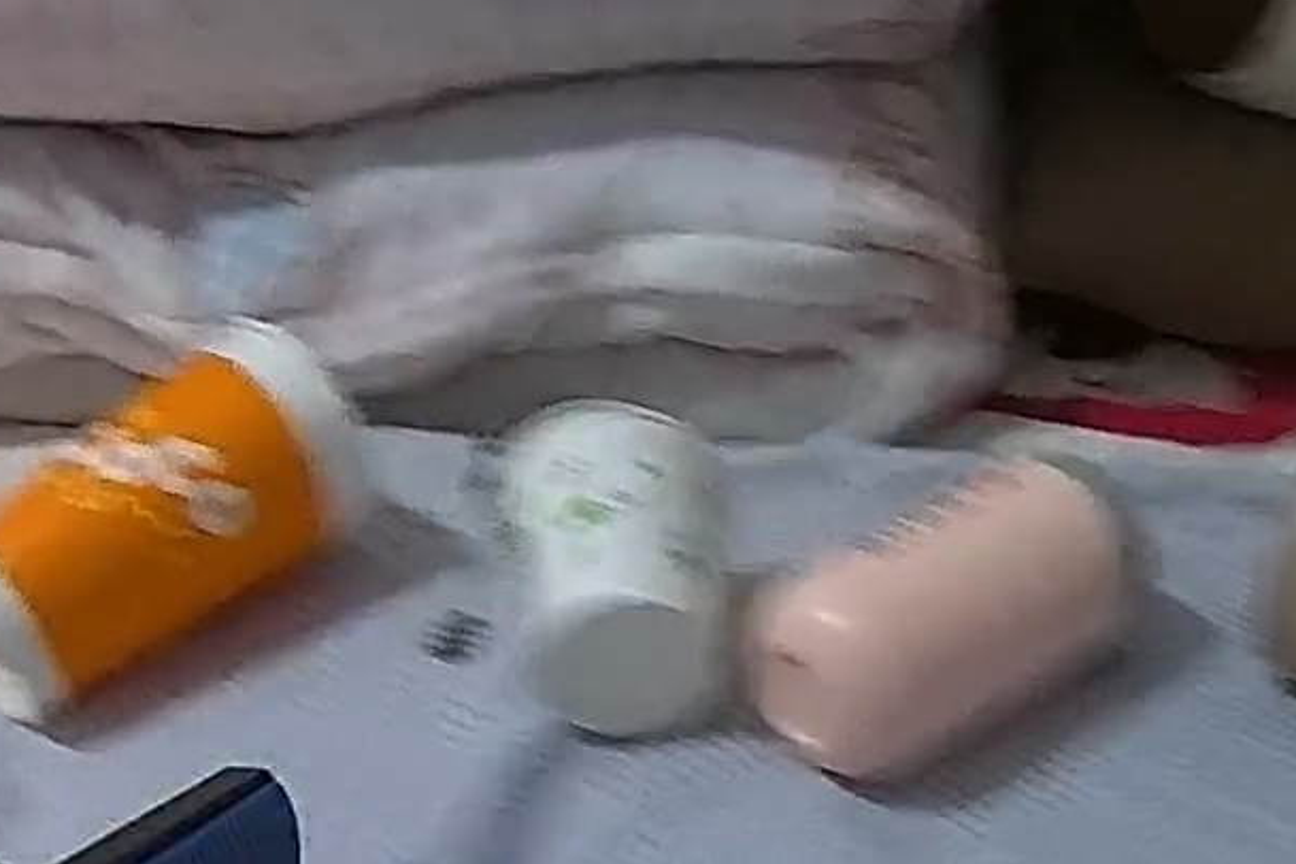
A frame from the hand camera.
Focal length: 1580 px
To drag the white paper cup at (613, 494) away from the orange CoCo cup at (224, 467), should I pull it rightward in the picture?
yes

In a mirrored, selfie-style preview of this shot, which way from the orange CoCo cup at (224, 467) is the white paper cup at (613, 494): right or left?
left

